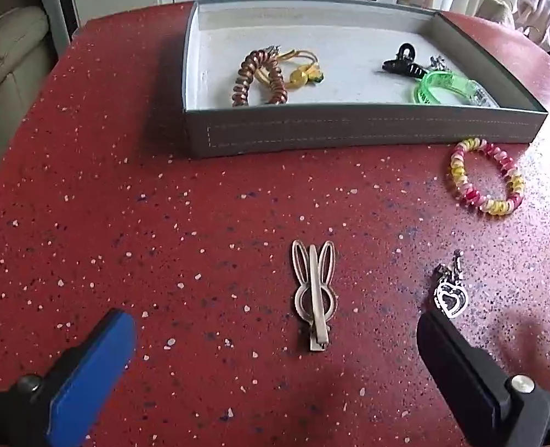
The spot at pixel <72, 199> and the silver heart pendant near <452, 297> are 0.223 m apart.
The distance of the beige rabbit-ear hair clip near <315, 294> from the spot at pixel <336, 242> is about 0.032 m.
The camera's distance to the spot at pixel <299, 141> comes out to 0.201 m.
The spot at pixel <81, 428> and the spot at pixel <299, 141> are 0.183 m apart.
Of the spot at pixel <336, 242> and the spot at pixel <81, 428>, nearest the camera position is the spot at pixel <81, 428>.
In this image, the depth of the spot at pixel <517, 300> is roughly 0.152 m.
